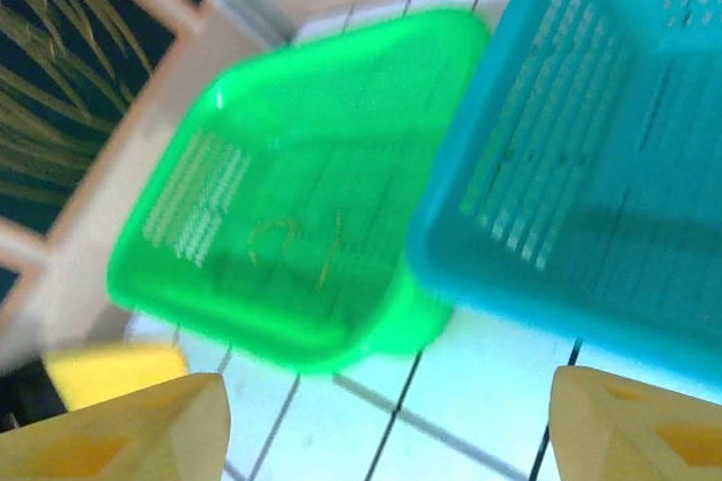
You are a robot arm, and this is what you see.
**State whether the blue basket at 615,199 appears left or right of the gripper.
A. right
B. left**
A

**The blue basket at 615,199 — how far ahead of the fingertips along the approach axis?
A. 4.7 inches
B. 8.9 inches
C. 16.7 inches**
B

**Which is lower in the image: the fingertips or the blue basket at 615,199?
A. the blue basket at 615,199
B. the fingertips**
B

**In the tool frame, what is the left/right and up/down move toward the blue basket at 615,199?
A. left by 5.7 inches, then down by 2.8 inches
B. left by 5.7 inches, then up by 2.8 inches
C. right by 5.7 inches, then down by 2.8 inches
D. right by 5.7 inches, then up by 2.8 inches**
C

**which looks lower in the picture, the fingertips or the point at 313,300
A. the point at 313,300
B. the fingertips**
B

